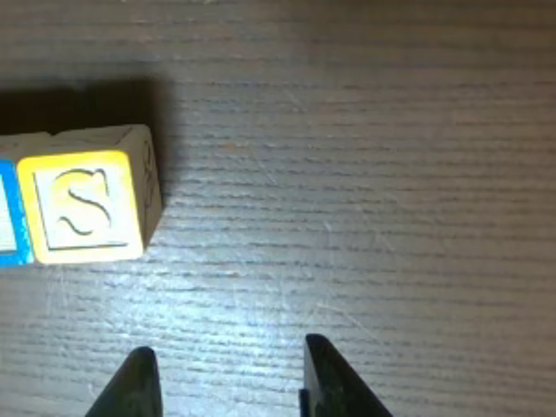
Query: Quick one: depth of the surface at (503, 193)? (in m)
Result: 0.182m
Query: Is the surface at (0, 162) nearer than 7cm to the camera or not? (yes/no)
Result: no
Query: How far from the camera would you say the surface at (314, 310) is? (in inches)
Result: 7.7in
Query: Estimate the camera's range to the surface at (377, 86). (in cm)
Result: 17.1cm
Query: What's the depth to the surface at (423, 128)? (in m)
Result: 0.176m
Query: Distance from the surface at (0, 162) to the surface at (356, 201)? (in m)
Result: 0.101m
